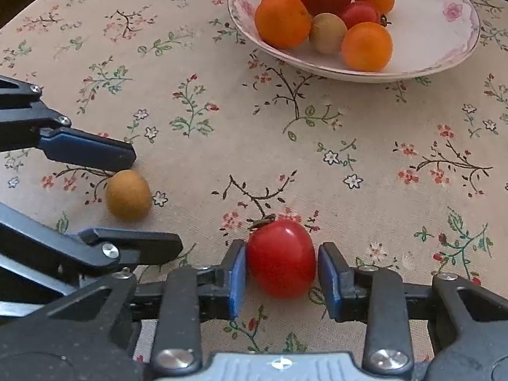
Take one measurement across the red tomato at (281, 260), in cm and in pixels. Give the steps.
Physical span ≈ 3.2 cm
Edges: (279, 217), (283, 299)
Span in the image = √((283 − 279)² + (299 − 217)²) = 82 px
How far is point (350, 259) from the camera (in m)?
0.17
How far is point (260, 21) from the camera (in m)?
0.22
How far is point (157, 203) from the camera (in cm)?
19.0
